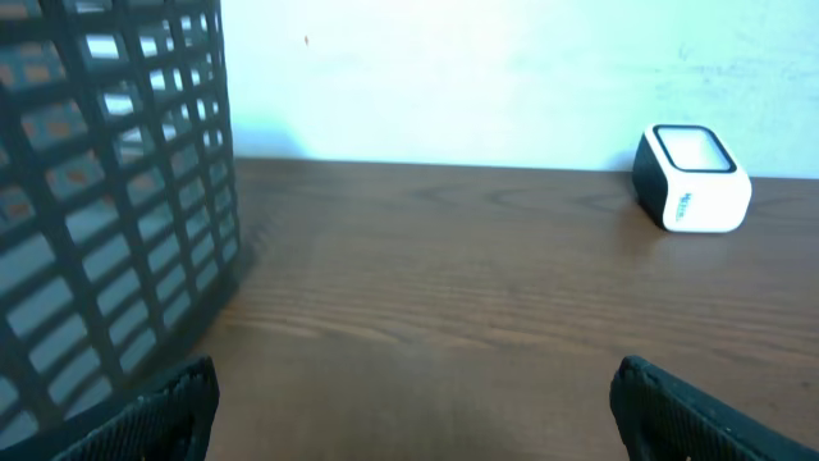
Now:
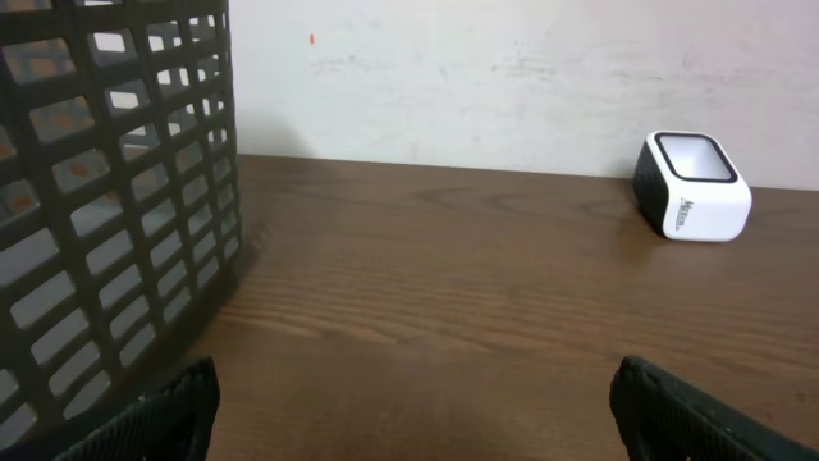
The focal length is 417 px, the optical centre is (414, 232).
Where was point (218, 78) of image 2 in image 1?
[212, 80]
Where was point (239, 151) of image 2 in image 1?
[236, 154]
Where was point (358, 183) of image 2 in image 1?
[357, 183]
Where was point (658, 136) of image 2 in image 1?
[656, 128]
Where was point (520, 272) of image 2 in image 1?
[520, 268]
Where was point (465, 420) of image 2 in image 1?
[468, 418]
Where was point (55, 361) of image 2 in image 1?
[54, 369]
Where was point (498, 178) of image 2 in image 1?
[496, 175]
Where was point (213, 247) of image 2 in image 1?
[211, 250]
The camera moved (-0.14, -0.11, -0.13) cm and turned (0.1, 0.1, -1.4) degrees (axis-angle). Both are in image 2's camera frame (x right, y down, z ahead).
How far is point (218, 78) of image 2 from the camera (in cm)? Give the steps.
Match in image 1: (212, 80)
Lens distortion: small
Corrected for the turn = (212, 80) rotated by (-0.1, -0.1, 1.4) degrees = (215, 76)
Shift in x = 215 - 218 = -3 px, too small to triangulate
Depth ≈ 28.2 cm
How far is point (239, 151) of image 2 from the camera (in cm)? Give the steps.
Match in image 1: (236, 154)
Lens distortion: small
Corrected for the turn = (236, 154) rotated by (-0.1, -0.1, 1.4) degrees = (237, 150)
Shift in x = 237 - 239 = -2 px, too small to triangulate
Depth ≈ 63.3 cm
